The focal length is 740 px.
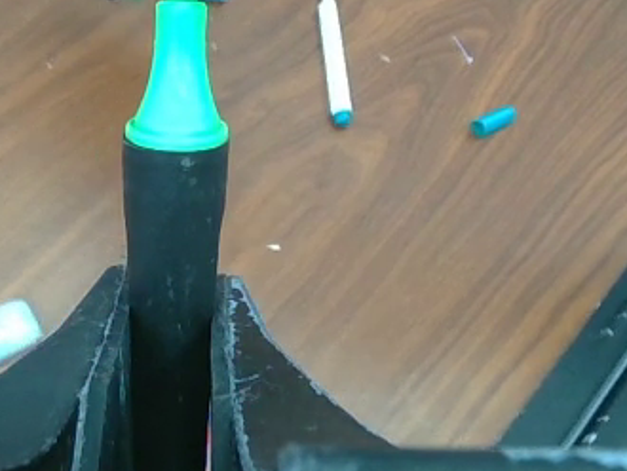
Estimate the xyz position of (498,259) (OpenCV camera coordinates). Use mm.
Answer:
(112, 13, 478)

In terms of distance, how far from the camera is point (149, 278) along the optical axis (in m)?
0.111

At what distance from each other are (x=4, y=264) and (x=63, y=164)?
0.220ft

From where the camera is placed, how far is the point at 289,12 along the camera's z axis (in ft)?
1.631

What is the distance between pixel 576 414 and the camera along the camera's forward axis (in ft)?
1.506

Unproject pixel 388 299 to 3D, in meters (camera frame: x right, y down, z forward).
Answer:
(0.042, 0.036, 0.445)

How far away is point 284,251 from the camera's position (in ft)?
1.423

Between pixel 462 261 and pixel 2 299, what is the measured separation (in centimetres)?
27.0

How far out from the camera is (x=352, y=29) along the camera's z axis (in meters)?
0.508

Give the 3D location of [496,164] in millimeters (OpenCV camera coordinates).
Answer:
(119, -48, 505)

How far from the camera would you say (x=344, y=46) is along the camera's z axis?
1.642ft

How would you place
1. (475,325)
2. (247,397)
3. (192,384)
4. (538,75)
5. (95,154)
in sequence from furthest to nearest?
1. (538,75)
2. (475,325)
3. (95,154)
4. (192,384)
5. (247,397)

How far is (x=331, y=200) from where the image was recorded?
455 millimetres

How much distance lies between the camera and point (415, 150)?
1.601 feet

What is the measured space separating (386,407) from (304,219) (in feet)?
0.375

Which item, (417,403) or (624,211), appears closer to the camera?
(417,403)

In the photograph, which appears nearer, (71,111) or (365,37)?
(71,111)

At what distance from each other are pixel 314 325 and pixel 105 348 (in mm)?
327

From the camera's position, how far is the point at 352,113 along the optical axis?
48.3 cm

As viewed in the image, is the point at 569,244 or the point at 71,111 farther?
the point at 569,244

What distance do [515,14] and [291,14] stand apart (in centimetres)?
17.7

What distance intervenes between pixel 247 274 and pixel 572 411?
0.205 metres

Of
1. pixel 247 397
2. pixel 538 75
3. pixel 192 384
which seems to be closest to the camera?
pixel 247 397
